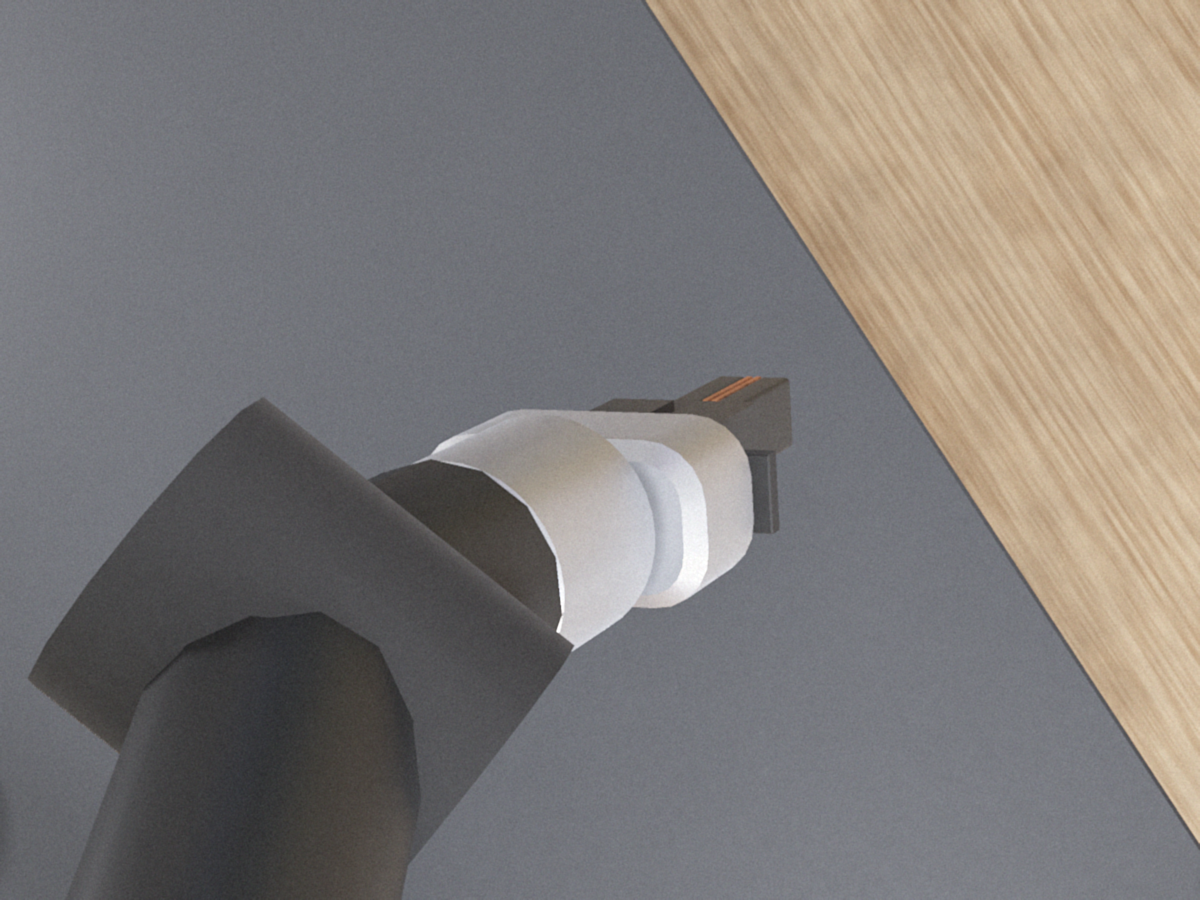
distance camera to point (1197, 885) (centimeters): 116.8
d(point (1197, 885), point (764, 619)) (centimeters): 21.9
distance camera to point (806, 320) (centimeters): 116.8
depth to point (295, 134) (centimeters): 116.8
depth to point (764, 619) (centimeters): 116.8
point (751, 265) depth estimate (centimeters): 116.8
point (242, 843) vs point (571, 429) closest: point (242, 843)
